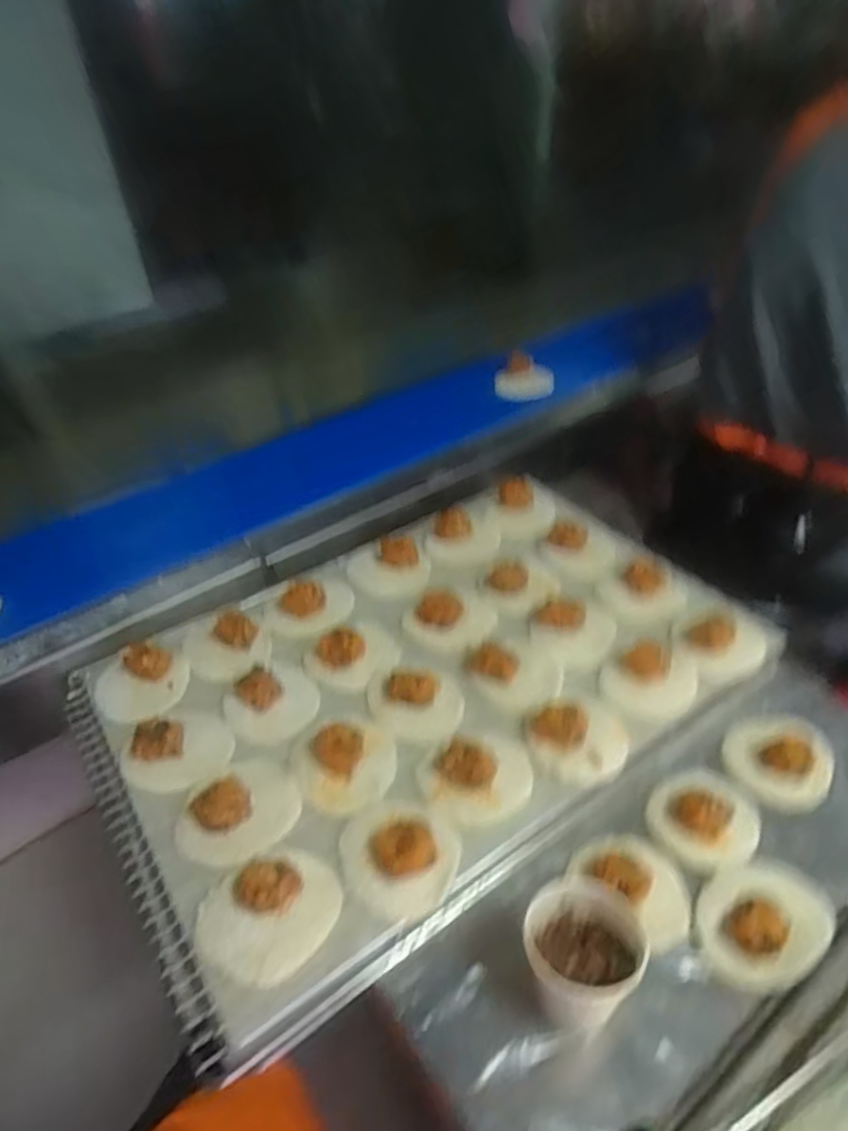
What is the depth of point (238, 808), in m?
0.536
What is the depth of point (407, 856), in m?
0.509
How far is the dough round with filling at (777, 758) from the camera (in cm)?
60.6
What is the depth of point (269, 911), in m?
0.470
